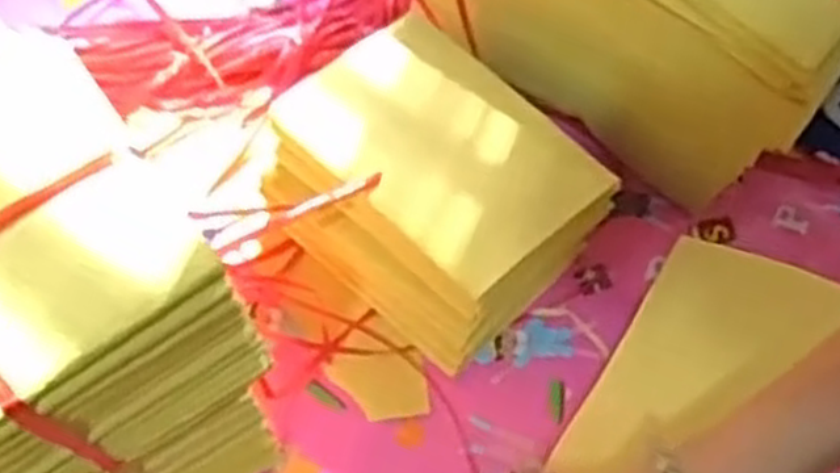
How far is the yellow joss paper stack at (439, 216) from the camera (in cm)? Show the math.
Edge pixels: (308, 76), (541, 295)
Actual span ≈ 18.7 cm
Span in the image = √((541 - 308)² + (295 - 76)²) = 320 px
Focal length ≈ 1050 px
Distance = focal length · actual span / span in the image = 1050 · 18.7 / 320 = 61.4 cm
